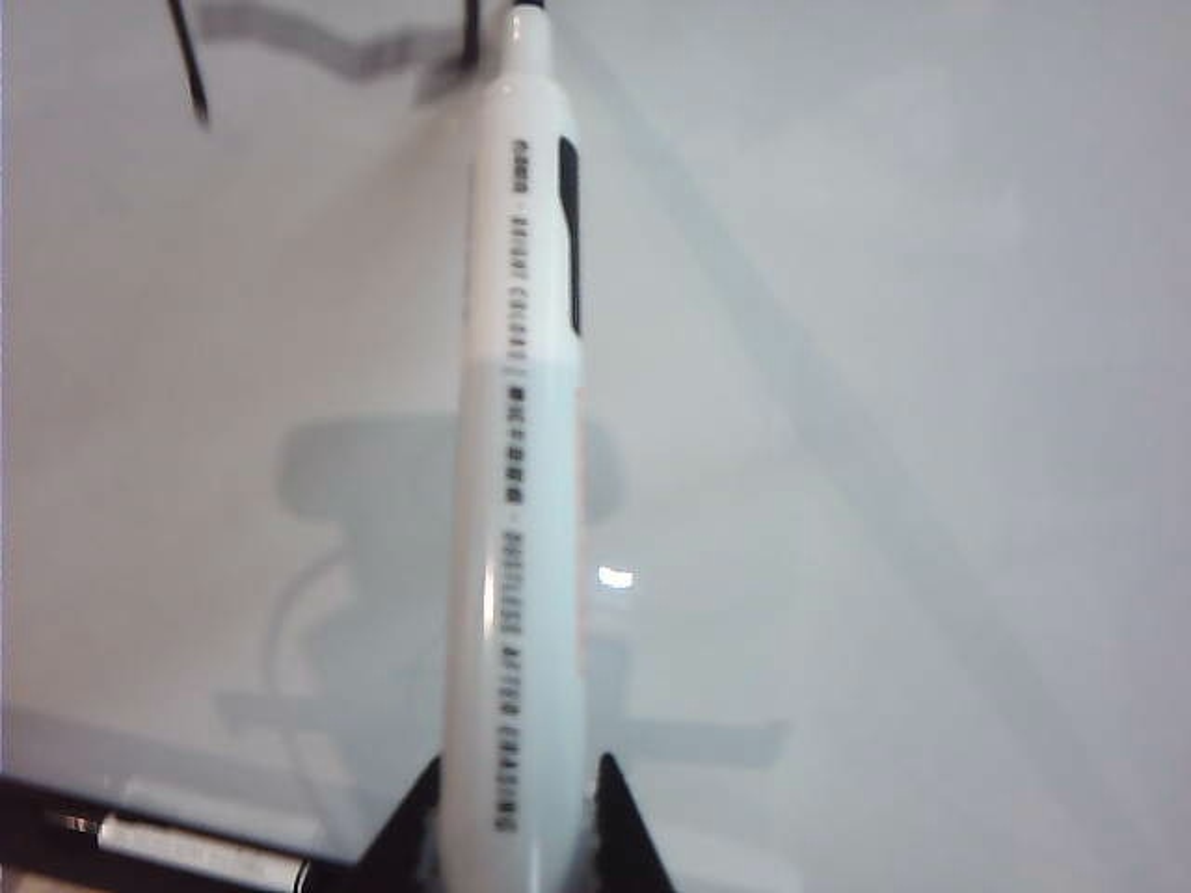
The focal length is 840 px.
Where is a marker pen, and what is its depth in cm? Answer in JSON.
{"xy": [516, 467], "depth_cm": 9.3}
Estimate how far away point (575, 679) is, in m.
0.089
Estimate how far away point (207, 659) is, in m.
0.346
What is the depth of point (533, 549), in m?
0.090
